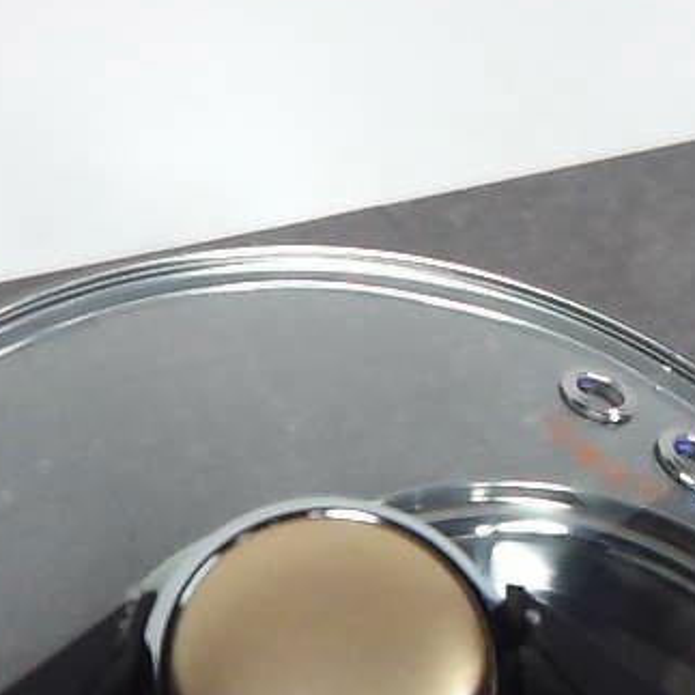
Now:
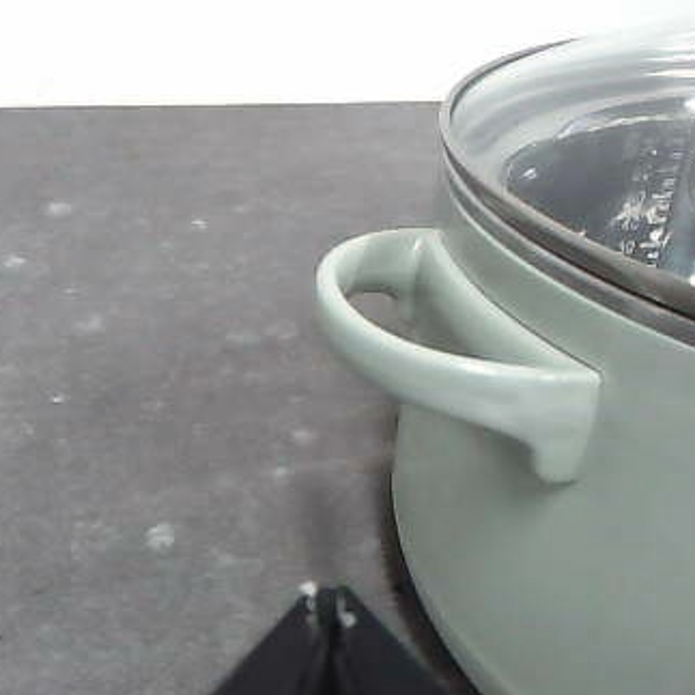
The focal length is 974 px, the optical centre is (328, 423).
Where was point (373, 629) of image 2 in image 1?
on the gripper
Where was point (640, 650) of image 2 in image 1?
out of view
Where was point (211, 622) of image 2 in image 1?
out of view
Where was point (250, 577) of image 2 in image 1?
out of view
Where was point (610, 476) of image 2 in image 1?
out of view
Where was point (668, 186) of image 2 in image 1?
hidden
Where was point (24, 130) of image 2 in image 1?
out of view
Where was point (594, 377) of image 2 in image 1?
out of view
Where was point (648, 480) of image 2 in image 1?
out of view
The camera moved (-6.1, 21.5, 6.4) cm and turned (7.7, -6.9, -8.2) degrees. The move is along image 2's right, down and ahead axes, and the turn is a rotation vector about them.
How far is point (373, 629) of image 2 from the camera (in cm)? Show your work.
Match in image 1: it moves with the camera, so can't triangulate
Depth ≈ 11.4 cm
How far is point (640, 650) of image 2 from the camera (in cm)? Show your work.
Match in image 1: out of view, so can't triangulate
Depth ≈ 19.4 cm
